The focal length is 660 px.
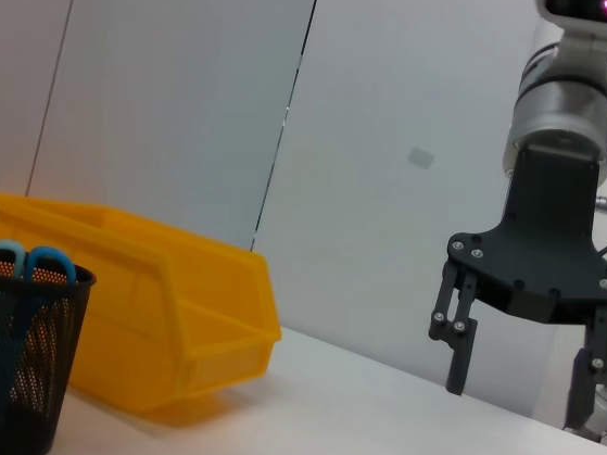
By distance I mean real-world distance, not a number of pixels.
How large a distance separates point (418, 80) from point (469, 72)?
6.2 cm

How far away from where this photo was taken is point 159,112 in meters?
0.674

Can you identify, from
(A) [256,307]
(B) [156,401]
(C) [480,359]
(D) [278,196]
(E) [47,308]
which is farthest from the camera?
(D) [278,196]

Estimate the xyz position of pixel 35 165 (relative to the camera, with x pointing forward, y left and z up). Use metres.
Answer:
(0.554, 0.226, 0.052)

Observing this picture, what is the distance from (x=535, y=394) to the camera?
786 millimetres

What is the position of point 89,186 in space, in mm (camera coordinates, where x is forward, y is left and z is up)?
(616, 200, 39)

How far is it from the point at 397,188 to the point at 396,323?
17.1cm

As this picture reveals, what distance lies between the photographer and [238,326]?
0.561 metres

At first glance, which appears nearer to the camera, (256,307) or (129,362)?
(129,362)

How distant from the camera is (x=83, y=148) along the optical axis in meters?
0.596

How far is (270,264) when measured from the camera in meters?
0.906

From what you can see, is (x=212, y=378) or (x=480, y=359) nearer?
(x=212, y=378)

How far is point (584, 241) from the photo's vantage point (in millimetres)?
379

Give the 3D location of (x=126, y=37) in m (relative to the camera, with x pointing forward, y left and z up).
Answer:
(0.608, 0.163, 0.175)

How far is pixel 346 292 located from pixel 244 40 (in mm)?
342

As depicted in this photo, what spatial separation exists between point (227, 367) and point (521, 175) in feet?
0.818

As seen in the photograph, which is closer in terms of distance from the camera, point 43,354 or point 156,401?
point 43,354

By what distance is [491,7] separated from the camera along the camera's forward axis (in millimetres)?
818

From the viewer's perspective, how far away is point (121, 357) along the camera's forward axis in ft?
1.529

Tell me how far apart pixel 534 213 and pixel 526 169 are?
0.026 meters

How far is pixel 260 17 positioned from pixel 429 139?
0.257 metres

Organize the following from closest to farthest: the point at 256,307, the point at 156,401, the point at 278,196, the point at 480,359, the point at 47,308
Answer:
1. the point at 47,308
2. the point at 156,401
3. the point at 256,307
4. the point at 480,359
5. the point at 278,196

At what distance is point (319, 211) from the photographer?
884 millimetres
